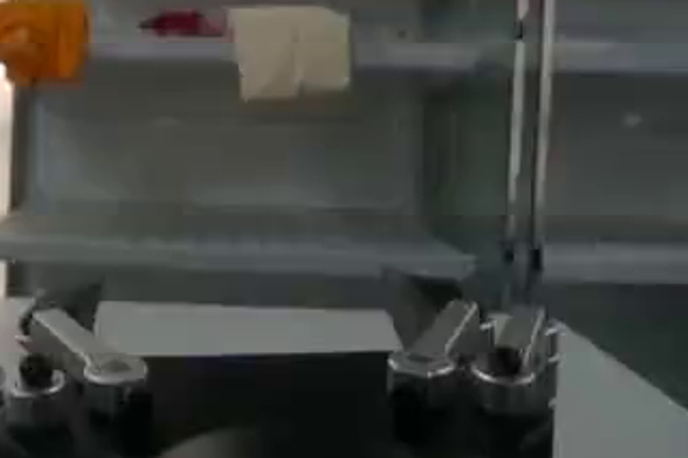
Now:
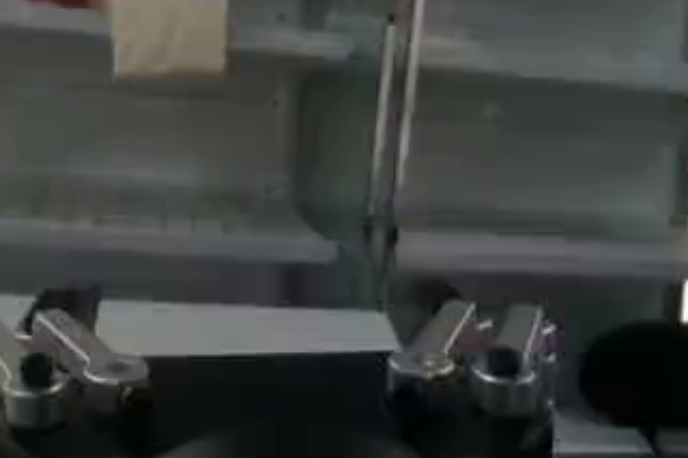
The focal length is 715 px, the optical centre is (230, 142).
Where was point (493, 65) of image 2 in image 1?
[634, 64]
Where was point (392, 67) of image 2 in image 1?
[524, 74]
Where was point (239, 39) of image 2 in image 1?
[363, 57]
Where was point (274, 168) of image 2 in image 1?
[403, 185]
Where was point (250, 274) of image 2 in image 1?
[385, 293]
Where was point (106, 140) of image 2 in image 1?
[235, 165]
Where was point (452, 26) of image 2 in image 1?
[588, 28]
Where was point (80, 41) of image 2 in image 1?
[209, 70]
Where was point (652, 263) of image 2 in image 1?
out of view
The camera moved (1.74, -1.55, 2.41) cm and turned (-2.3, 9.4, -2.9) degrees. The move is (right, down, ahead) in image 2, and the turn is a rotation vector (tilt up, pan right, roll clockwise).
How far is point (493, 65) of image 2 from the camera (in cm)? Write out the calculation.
Match in image 1: (634, 64)
Lens distortion: small
With the camera's turn undone = (634, 64) rotated by (2.3, -9.4, 2.9) degrees = (496, 58)
Disparity in y = 58 − 65 = -7 px, too small to triangulate
Depth by eye ≈ 129.2 cm
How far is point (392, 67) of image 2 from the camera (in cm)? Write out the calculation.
Match in image 1: (524, 74)
Lens distortion: small
With the camera's turn undone = (524, 74) rotated by (2.3, -9.4, 2.9) degrees = (399, 61)
Disparity in x = 399 − 392 = 7 px, too small to triangulate
Depth by eye ≈ 113.1 cm
